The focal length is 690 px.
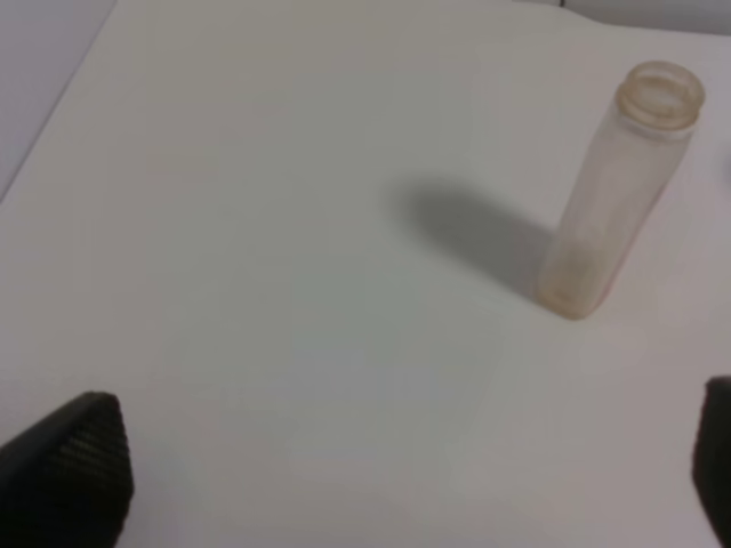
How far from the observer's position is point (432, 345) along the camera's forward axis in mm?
360

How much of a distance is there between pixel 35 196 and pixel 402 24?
305 millimetres

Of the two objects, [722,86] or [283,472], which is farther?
[722,86]

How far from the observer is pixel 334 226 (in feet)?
1.363

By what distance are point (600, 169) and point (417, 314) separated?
0.119 meters

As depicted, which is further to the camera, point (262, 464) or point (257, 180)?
point (257, 180)

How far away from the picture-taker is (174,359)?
1.149 ft

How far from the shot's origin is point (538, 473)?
1.033 ft

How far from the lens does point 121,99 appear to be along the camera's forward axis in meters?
0.490

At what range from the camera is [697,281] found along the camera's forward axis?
39.5cm

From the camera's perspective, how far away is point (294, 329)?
0.364m

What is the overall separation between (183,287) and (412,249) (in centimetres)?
13.1

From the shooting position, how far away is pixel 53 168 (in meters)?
0.443

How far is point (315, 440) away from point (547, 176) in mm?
236

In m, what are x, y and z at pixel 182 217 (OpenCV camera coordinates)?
(-0.109, -0.031, 0.417)

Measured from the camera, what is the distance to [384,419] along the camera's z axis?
13.02 inches

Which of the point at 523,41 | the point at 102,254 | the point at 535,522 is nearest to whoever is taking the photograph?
the point at 535,522

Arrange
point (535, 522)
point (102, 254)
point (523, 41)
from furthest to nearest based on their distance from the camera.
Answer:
point (523, 41) → point (102, 254) → point (535, 522)

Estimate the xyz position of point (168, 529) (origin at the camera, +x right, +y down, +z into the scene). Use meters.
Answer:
(-0.082, 0.109, 0.294)

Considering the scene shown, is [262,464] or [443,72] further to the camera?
[443,72]

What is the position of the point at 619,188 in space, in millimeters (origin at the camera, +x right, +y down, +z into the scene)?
(115, -37, 316)

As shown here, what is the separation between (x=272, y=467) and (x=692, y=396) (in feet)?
0.677

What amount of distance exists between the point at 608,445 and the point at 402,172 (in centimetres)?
21.0
